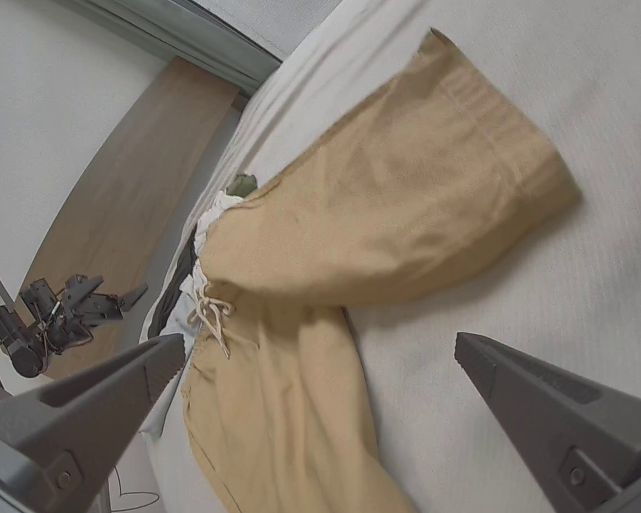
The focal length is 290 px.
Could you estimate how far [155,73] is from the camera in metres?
1.157

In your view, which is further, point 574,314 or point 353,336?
point 353,336

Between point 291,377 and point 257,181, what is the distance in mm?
430

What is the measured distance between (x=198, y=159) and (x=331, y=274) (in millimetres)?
1210

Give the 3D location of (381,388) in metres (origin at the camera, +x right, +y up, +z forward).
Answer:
(0.035, -0.079, 0.167)

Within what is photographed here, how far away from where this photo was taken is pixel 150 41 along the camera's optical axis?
1.050 metres

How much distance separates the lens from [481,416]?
11.4cm

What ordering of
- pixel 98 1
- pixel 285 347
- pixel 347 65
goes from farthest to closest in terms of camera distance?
1. pixel 98 1
2. pixel 347 65
3. pixel 285 347

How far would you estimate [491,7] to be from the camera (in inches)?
7.06

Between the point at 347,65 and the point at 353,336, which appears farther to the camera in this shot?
the point at 347,65

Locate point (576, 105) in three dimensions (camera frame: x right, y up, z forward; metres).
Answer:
(0.142, 0.074, 0.111)

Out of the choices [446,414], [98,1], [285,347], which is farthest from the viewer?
[98,1]

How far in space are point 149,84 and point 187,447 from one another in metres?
1.501

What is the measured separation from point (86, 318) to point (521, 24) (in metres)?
0.642

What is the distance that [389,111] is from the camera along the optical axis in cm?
24.5

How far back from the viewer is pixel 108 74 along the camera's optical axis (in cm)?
100.7

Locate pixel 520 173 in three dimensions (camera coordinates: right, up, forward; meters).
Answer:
(0.088, 0.032, 0.107)

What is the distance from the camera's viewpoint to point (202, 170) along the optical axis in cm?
124.4

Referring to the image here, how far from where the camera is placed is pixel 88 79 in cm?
94.6

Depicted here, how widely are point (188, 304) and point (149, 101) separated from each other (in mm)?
1074

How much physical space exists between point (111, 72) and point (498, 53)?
1.602 metres

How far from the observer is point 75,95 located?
35.76 inches

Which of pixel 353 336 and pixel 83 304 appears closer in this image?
pixel 353 336
